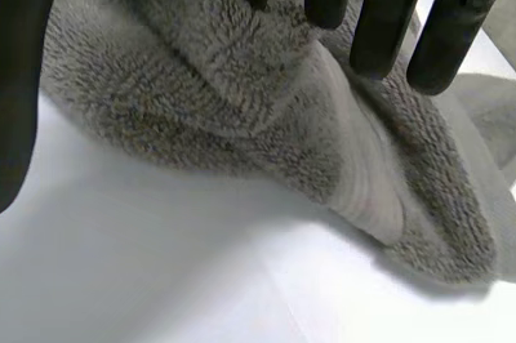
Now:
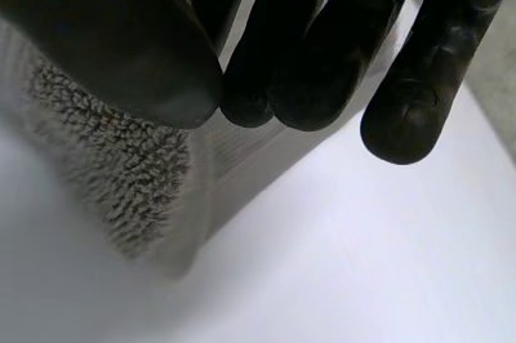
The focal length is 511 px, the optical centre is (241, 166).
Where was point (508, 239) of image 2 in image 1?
out of view
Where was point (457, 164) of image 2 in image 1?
out of view
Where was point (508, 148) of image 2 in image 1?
out of view
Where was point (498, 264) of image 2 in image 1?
out of view
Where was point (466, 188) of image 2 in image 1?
out of view
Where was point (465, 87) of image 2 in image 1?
out of view
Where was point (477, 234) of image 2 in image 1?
out of view
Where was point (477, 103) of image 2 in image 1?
out of view
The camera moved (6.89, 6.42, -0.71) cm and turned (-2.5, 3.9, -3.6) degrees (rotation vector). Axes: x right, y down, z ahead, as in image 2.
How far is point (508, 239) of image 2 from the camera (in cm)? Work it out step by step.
In image 1: out of view, so can't triangulate
Estimated depth ≈ 47.7 cm
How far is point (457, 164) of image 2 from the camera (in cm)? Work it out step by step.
In image 1: out of view, so can't triangulate
Estimated depth ≈ 48.5 cm
